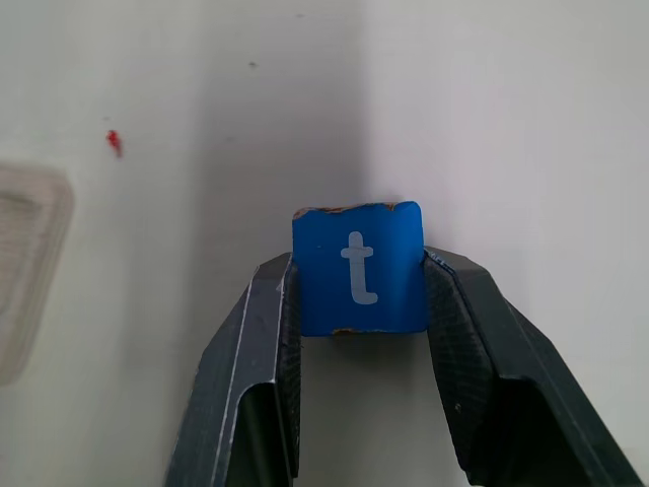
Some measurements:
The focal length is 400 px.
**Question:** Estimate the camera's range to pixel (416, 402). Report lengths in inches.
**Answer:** Roughly 3.9 inches

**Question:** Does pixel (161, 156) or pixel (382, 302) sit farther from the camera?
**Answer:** Pixel (161, 156)

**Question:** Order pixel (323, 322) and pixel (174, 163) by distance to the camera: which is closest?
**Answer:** Pixel (323, 322)

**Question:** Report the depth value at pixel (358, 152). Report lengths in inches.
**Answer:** Roughly 4.5 inches

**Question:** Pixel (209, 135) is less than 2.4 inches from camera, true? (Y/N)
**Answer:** N

